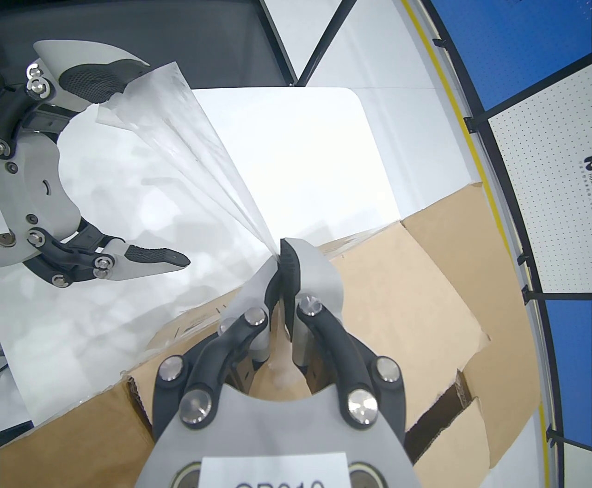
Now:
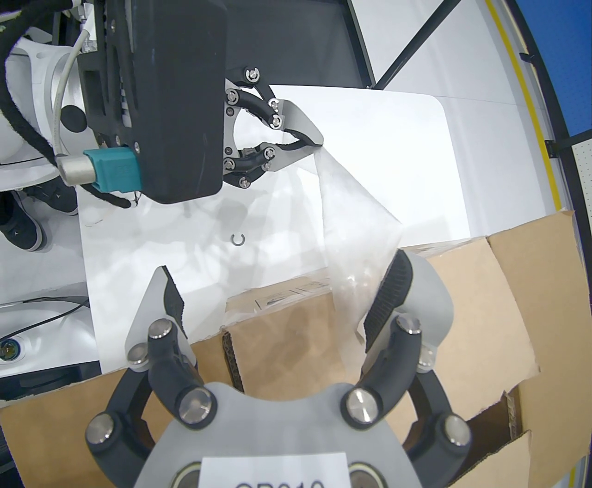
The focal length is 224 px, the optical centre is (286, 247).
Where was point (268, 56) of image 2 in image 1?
[182, 60]
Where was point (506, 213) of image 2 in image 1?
[437, 188]
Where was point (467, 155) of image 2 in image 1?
[397, 140]
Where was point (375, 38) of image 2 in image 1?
[296, 36]
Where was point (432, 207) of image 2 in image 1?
[363, 195]
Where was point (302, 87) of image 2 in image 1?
[214, 91]
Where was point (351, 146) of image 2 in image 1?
[275, 146]
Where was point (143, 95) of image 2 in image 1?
out of view
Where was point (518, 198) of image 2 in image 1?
[445, 173]
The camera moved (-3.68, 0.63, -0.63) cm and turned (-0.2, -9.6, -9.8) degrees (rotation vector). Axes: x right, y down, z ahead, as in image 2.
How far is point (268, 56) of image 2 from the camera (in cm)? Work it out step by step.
Match in image 1: (182, 60)
Lens distortion: too large to triangulate
Estimated depth ≈ 53.9 cm
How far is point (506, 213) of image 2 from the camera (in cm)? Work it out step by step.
Match in image 1: (437, 188)
Lens distortion: too large to triangulate
Estimated depth ≈ 122.5 cm
